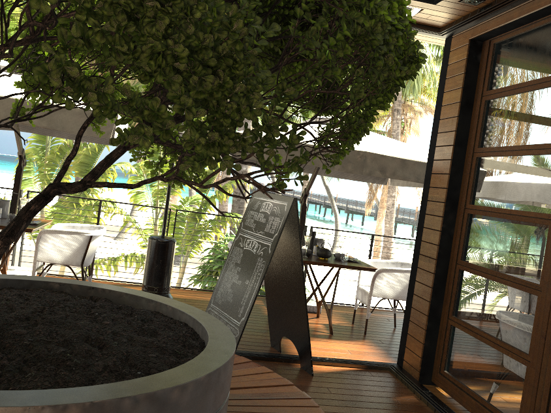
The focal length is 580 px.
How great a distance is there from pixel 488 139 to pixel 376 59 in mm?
3171

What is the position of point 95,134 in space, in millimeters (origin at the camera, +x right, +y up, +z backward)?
(-1484, 592, -4775)

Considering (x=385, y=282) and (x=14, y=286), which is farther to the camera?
(x=385, y=282)

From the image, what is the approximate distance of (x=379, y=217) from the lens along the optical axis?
2817 centimetres

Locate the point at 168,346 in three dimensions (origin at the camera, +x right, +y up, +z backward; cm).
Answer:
(-40, -52, -217)

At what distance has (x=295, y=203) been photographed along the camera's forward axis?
14.4 feet

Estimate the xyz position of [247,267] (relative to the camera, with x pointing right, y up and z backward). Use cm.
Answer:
(-22, -48, -461)

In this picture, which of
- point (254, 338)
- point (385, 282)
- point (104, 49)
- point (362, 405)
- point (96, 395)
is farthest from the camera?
point (385, 282)

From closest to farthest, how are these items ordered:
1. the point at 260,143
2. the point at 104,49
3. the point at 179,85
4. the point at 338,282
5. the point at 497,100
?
the point at 104,49, the point at 179,85, the point at 260,143, the point at 497,100, the point at 338,282

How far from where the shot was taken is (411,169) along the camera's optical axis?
5.29 meters

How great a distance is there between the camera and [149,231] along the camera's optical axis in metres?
13.9

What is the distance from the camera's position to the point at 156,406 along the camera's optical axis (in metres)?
1.64

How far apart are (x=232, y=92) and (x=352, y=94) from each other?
1.33 feet

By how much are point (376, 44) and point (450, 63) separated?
3.77 metres

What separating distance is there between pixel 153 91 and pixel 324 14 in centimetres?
79

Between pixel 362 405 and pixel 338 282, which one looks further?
pixel 338 282

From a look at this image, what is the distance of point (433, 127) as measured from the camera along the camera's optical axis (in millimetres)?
5077

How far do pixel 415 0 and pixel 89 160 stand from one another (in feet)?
27.2

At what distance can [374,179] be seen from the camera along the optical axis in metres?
7.74

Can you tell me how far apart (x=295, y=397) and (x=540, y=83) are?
270 centimetres

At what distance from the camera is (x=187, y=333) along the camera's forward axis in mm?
2410

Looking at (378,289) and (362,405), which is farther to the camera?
(378,289)

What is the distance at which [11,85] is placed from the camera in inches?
197
